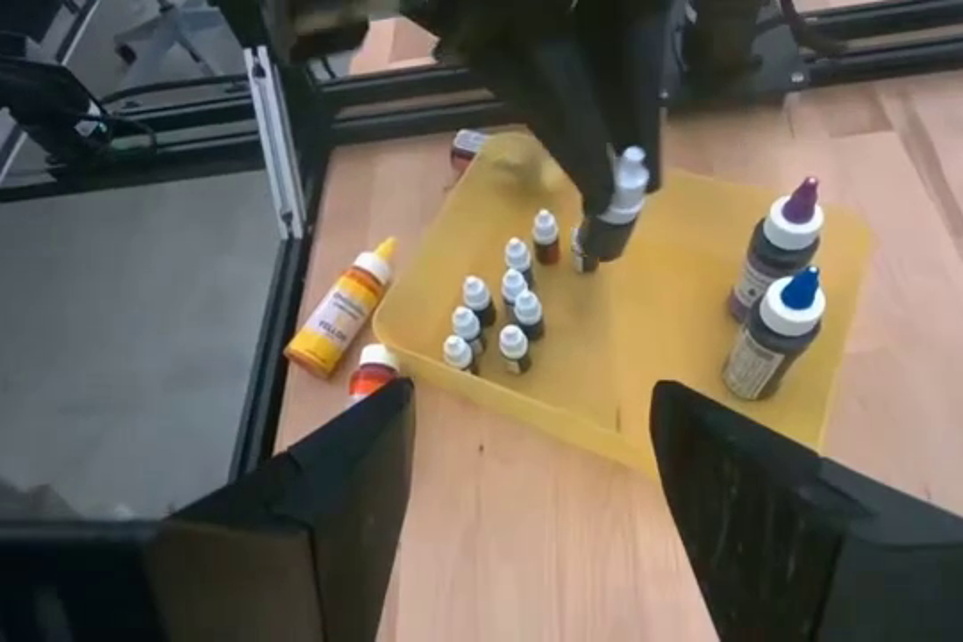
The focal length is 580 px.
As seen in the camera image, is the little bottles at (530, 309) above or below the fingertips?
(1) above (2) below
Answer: 1
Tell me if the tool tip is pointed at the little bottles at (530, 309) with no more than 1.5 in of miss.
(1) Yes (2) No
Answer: 2
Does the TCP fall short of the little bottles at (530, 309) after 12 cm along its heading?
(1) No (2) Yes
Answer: 2
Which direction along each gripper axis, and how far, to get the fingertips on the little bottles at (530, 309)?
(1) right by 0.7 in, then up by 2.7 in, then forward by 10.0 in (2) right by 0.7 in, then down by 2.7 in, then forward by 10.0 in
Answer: 2
